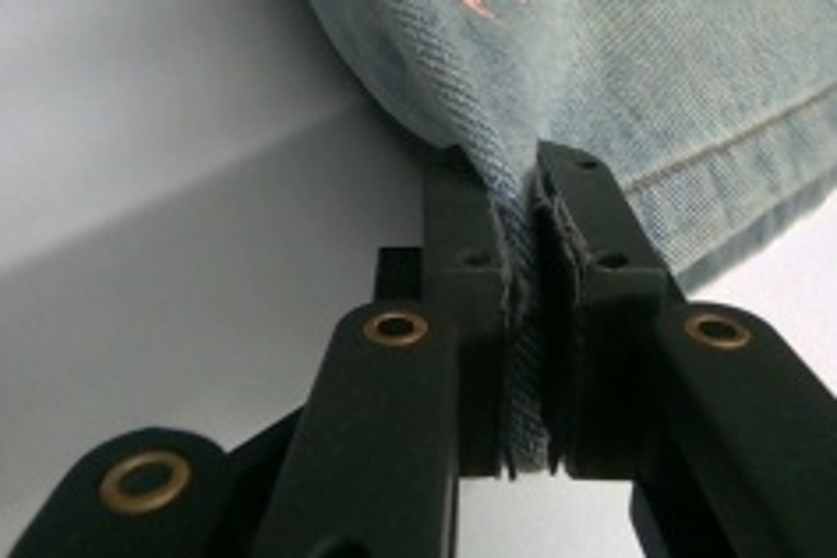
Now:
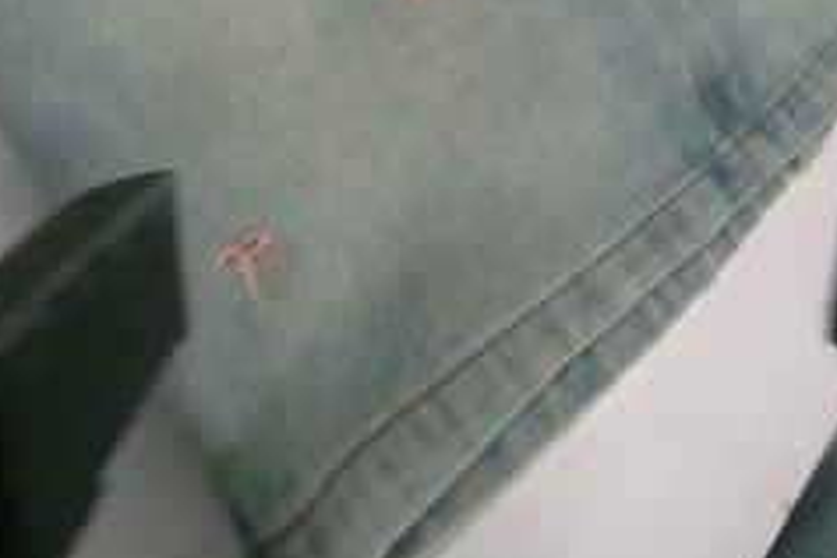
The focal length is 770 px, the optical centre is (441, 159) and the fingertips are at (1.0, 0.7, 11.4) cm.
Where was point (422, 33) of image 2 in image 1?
out of view
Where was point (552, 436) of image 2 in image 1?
[735, 273]
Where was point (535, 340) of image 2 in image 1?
[747, 168]
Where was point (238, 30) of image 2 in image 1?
out of view
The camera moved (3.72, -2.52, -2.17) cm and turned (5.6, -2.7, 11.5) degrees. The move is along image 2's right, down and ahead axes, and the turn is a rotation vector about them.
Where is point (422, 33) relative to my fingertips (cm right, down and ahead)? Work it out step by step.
Same point in image 1: out of view, so can't triangulate
Depth by eye ≈ 22.3 cm
Right of the camera = (x - centre x) · depth / focal length = (422 - 441) · 22.3 / 770 = -0.6 cm
Down from the camera = (y - centre y) · depth / focal length = (33 - 159) · 22.3 / 770 = -3.6 cm
Offset = (right, down, depth) - fingertips = (-0.6, -3.6, 22.3) - (1.0, 0.7, 11.4) = (-1.6, -4.3, 10.9) cm
If I closed now, would that point be between the fingertips? no
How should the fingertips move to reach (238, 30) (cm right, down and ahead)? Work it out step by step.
Same point in image 1: out of view, so can't triangulate
Depth by eye ≈ 20.3 cm
Right of the camera = (x - centre x) · depth / focal length = (238 - 441) · 20.3 / 770 = -5.4 cm
Down from the camera = (y - centre y) · depth / focal length = (30 - 159) · 20.3 / 770 = -3.4 cm
Offset = (right, down, depth) - fingertips = (-5.4, -3.4, 20.3) - (1.0, 0.7, 11.4) = (-6.4, -4.1, 8.9) cm
If I closed now, would that point be between the fingertips? no
